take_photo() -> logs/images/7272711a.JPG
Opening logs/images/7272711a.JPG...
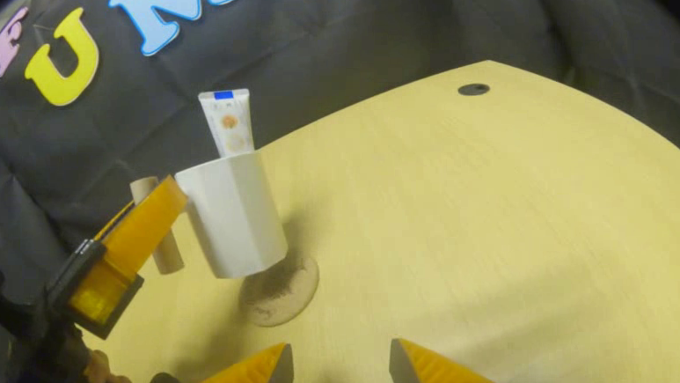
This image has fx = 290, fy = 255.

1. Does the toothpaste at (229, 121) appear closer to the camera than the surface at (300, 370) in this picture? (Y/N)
N
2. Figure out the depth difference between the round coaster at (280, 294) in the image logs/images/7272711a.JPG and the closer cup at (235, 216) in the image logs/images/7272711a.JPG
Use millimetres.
34 mm.
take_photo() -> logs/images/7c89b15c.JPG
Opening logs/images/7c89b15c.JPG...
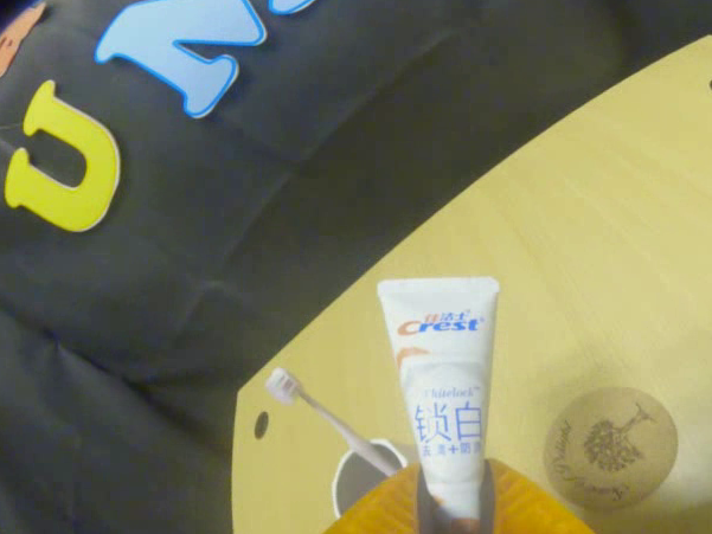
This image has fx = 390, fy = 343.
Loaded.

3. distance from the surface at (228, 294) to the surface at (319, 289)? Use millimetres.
Looks like 175 mm.
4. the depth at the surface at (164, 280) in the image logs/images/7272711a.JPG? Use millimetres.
I'd say 366 mm.
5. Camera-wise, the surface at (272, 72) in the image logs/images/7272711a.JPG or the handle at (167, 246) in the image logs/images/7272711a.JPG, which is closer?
The handle at (167, 246) in the image logs/images/7272711a.JPG, it seems.
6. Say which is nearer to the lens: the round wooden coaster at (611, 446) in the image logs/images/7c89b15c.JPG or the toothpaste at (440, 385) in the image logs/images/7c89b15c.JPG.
That would be the toothpaste.
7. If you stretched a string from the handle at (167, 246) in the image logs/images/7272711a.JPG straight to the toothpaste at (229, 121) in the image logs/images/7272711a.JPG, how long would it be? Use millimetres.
approx 134 mm
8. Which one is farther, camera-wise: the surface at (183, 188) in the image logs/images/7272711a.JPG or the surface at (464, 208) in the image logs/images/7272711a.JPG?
The surface at (464, 208) in the image logs/images/7272711a.JPG, I'd say.
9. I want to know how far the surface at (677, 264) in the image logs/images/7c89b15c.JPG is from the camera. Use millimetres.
It's roughly 226 mm from the lens.
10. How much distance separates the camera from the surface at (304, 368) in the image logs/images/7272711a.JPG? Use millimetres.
It's about 177 mm away.
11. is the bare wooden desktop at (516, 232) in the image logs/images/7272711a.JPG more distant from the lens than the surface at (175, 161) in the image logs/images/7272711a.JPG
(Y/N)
N
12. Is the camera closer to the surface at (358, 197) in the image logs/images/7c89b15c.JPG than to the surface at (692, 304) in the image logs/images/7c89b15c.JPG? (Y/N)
N
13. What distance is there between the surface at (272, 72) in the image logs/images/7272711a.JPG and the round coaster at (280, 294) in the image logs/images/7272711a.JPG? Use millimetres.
Somewhere around 497 mm.
